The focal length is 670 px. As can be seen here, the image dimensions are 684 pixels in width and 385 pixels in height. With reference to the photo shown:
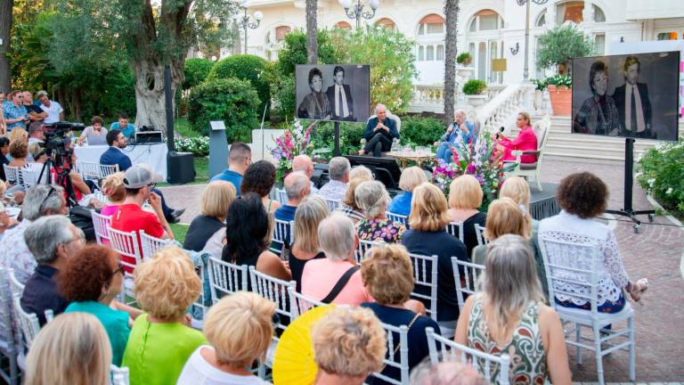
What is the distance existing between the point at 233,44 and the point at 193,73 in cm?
966

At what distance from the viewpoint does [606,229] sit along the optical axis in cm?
441

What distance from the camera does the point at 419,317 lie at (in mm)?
3143

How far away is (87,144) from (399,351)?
1121cm

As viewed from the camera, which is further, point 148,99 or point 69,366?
point 148,99

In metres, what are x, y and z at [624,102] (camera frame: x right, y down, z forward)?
(3.98, -1.26, 9.44)

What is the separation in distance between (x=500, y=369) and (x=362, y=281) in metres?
0.93

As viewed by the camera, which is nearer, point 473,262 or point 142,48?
point 473,262

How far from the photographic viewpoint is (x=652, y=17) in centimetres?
2352

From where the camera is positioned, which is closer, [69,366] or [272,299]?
[69,366]

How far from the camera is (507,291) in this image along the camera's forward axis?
9.78 ft

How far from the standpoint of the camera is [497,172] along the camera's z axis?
25.7 ft

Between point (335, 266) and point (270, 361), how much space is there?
0.71 meters

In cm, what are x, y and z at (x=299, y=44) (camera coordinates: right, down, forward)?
(-135, -473, 2138)

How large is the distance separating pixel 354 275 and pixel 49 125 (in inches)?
399

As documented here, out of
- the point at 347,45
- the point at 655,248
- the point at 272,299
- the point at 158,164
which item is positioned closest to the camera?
the point at 272,299

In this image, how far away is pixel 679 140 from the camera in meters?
11.7

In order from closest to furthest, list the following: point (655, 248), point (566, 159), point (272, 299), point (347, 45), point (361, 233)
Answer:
point (272, 299), point (361, 233), point (655, 248), point (566, 159), point (347, 45)

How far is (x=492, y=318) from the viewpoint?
9.96 ft

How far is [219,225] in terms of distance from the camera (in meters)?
4.95

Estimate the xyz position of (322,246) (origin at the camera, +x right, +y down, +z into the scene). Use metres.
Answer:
(-0.11, 0.31, 3.87)

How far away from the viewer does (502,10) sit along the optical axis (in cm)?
2886

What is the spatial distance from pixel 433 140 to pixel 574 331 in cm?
1325
